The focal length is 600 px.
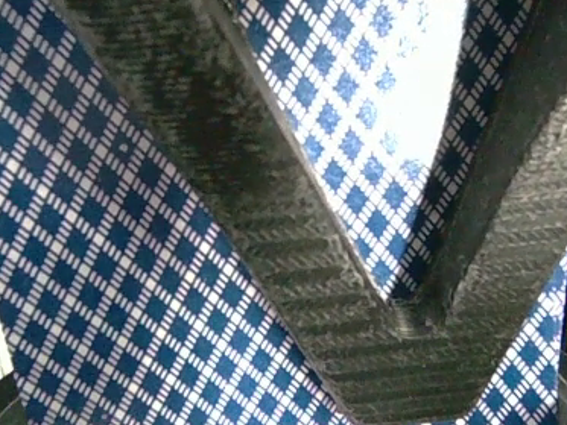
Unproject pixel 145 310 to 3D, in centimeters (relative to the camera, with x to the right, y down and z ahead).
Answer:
(-1.5, 1.1, 6.7)

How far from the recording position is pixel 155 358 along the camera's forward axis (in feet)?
0.225

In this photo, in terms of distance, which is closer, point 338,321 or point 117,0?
point 117,0

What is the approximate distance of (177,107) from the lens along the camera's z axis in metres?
0.041

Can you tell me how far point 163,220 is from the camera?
6.3 centimetres

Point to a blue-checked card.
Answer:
(117, 293)

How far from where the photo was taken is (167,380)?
0.070 m

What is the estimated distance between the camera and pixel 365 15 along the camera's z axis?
0.162 ft

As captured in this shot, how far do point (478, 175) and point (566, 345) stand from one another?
22.9cm

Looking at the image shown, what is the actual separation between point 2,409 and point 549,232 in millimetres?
58

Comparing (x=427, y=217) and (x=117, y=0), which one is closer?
(x=117, y=0)

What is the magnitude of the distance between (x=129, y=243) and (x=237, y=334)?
16 millimetres

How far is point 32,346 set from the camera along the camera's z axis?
2.50 inches

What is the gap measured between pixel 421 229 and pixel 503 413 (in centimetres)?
2.7

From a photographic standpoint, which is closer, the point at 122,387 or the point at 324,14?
the point at 324,14

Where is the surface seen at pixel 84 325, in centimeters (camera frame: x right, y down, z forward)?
(-2.2, 1.2, 6.7)

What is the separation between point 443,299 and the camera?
0.056m

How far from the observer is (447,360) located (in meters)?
0.059
